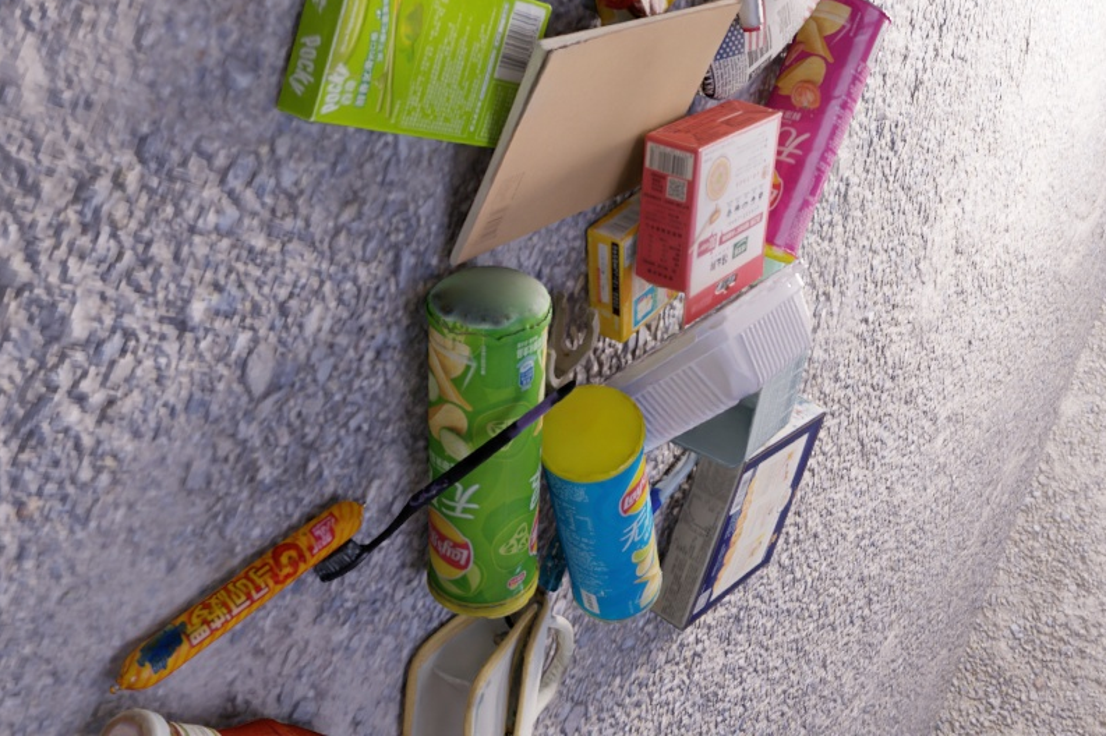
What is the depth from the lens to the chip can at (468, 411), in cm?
76.8
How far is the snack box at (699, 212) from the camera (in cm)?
87.3
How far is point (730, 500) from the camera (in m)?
1.16
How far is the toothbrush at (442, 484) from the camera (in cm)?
71.9
